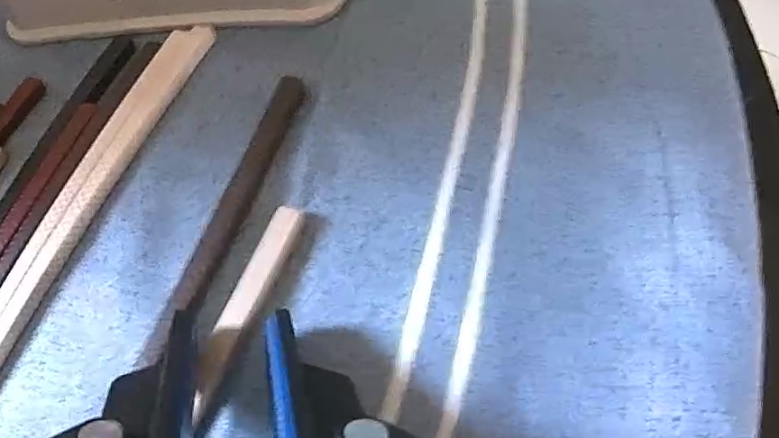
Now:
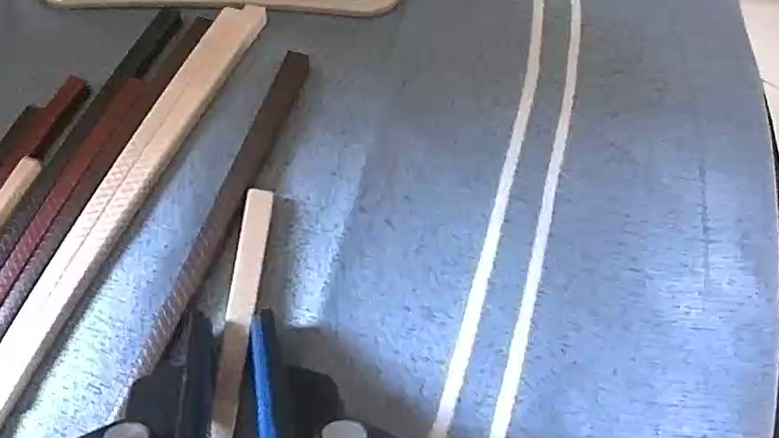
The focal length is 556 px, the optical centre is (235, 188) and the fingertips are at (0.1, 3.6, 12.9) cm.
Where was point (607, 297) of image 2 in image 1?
[561, 281]
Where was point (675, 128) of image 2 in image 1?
[627, 103]
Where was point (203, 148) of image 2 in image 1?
[150, 165]
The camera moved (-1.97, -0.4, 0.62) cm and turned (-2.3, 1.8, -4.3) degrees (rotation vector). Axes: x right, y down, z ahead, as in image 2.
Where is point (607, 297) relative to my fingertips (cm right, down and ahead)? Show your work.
In image 1: (561, 281)
Lens distortion: too large to triangulate
Depth: about 11.8 cm
Right of the camera: about 9.6 cm
Down from the camera: about 2.8 cm
From the fingertips = (right, down, depth) - fingertips = (9.6, 2.8, 11.8) - (0.1, 3.6, 12.9) = (9.5, -0.8, -1.1) cm
If I closed now, would that point be between the fingertips? no
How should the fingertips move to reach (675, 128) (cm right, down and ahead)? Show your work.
In image 1: (627, 103)
Lens distortion: too large to triangulate
Depth: about 13.2 cm
Right of the camera: about 13.7 cm
Down from the camera: about -1.9 cm
From the fingertips = (right, down, depth) - fingertips = (13.7, -1.9, 13.2) - (0.1, 3.6, 12.9) = (13.6, -5.5, 0.3) cm
If I closed now, would that point be between the fingertips? no
